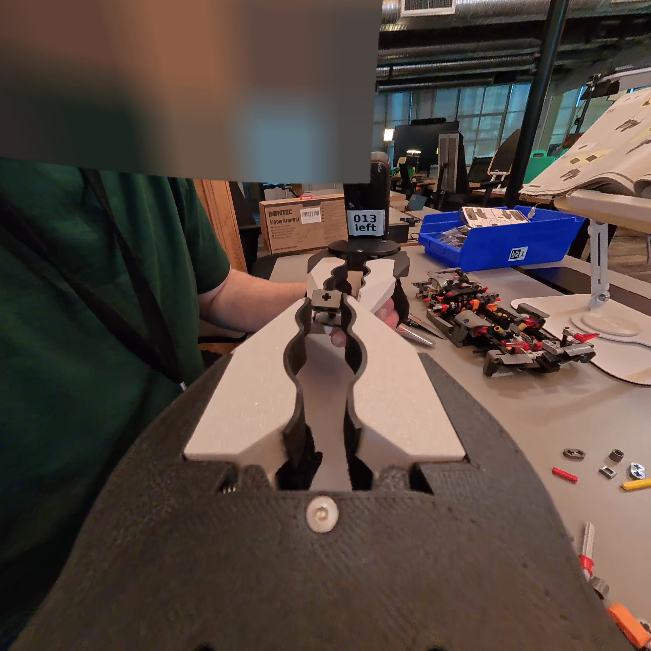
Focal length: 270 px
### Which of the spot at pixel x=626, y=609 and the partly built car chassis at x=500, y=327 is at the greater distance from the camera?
partly built car chassis at x=500, y=327

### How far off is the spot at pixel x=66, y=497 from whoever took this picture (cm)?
22

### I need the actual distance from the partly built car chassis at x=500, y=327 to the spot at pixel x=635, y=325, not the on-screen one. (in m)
0.21

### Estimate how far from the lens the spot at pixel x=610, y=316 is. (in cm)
42

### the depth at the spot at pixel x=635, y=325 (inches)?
15

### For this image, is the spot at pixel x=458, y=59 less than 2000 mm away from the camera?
No

